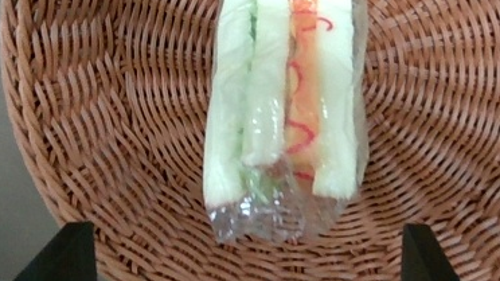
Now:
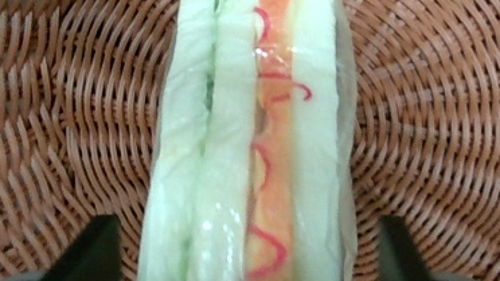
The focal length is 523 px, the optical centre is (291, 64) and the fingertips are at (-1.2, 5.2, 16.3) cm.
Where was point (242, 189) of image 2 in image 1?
[280, 91]
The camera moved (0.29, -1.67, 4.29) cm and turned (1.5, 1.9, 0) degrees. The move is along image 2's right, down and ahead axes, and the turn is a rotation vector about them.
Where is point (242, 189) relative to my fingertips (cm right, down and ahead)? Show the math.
In image 1: (280, 91)
Lens distortion: small
Without the rotation = (280, 91) rotated by (-1.5, -1.9, 0) degrees = (263, 105)
Disparity in y = 105 - 189 = -84 px
Pixels from centre = 105 - 64 = 41 px
Depth = (focal length * move down - pixels from centre * move ahead) / disparity = (523 * (-1.67) - 41 * 4.29) / (-84) = (-873.41 - 175.89) / (-84) = -1049.3 / (-84) = 12.5 cm
Right of the camera = (x - centre x) * depth / focal length = (242 - 291) * 12.5 / 523 = -1.2 cm
Down from the camera = (y - centre y) * depth / focal length = (189 - 64) * 12.5 / 523 = 3.0 cm
Offset = (right, down, depth) - fingertips = (-1.2, 3.0, 12.5) - (-1.2, 5.2, 16.3) = (0.0, -2.2, -3.8) cm
Between the fingers? no
